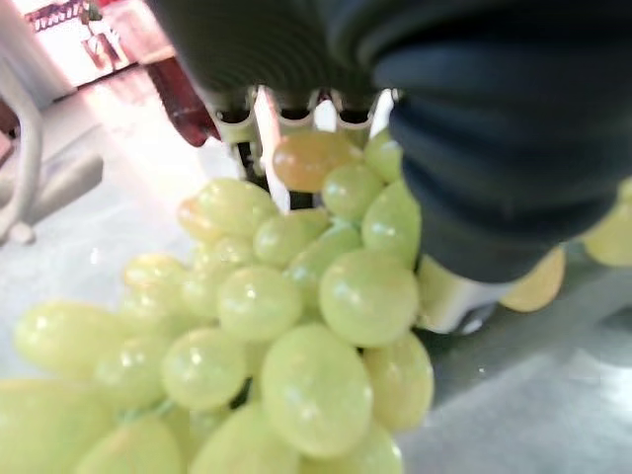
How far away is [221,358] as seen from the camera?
7.7 cm

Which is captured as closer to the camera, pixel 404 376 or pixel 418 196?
pixel 418 196

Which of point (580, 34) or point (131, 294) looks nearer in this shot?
point (580, 34)

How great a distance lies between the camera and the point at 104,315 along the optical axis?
89 millimetres

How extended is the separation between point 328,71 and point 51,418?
10.6 cm

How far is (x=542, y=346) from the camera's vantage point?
123 mm

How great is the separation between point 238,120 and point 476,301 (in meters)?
0.101

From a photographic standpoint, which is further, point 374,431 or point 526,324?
point 526,324

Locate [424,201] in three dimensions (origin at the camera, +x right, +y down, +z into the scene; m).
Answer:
(0.020, -0.011, 0.060)

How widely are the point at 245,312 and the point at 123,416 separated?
0.135 feet

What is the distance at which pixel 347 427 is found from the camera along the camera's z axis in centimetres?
6.9

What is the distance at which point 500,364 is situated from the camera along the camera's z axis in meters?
0.120

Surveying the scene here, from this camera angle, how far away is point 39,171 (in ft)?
0.861

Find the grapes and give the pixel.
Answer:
(286, 337)

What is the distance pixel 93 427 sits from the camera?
0.075 m

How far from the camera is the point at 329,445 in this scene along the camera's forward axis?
0.068m

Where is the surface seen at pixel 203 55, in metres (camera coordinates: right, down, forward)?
(-0.030, -0.050, 0.076)
